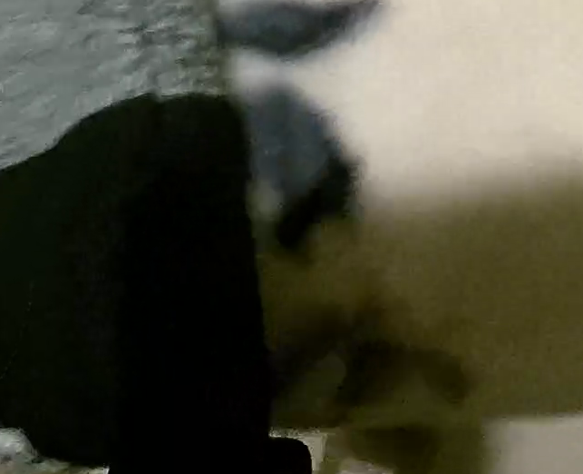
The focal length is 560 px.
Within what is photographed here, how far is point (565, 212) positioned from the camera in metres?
0.09

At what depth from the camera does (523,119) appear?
90 mm

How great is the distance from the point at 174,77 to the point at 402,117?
4.6cm

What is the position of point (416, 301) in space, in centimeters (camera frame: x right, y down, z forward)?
(2.4, 1.2, 10.6)

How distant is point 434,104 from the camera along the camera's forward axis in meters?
0.10

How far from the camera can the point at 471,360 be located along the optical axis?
4.06 inches

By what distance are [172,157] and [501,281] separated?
6.8 centimetres

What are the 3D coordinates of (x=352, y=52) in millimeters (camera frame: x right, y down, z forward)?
(12, -34, 100)

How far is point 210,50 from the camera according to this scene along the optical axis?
111 mm

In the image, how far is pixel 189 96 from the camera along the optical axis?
11.1 centimetres

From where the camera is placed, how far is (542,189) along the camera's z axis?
9.1cm

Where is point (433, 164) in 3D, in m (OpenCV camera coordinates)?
(0.026, -0.013, 0.099)

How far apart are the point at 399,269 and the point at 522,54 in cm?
4.6

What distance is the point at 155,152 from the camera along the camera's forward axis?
111mm

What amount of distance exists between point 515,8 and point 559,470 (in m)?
0.09

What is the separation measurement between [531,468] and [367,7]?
0.10m

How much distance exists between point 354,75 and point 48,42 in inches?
2.80

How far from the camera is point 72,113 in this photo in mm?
118
